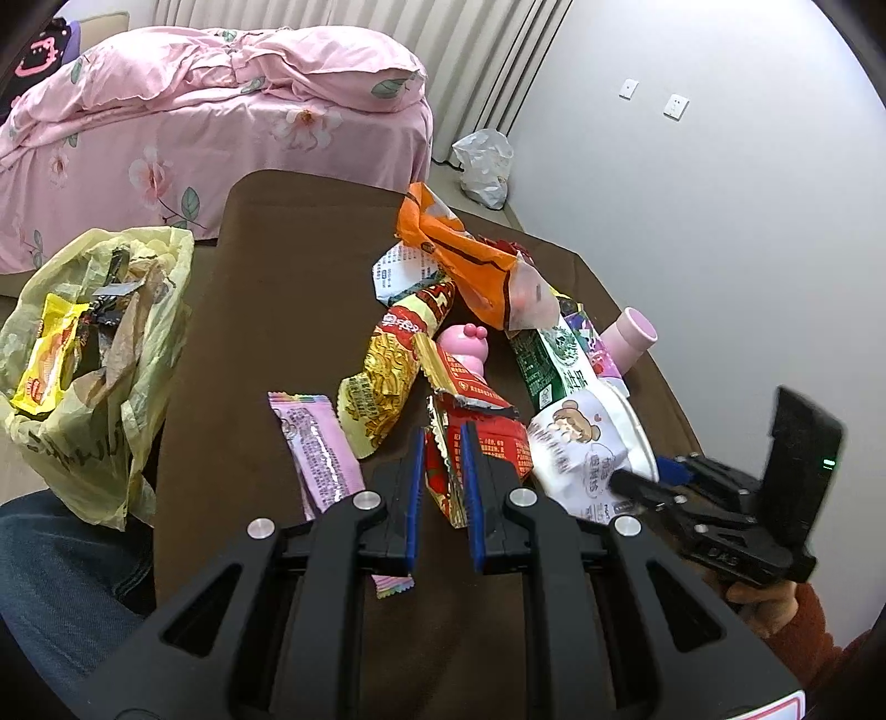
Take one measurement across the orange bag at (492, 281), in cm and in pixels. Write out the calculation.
Actual size: about 15.2 cm
Edge pixels: (402, 203), (546, 328)
Size in the image = sqrt((546 - 402)^2 + (328 - 203)^2) = 191 px
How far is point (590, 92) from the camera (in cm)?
106.5
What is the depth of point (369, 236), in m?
0.320
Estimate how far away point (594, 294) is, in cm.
48.0
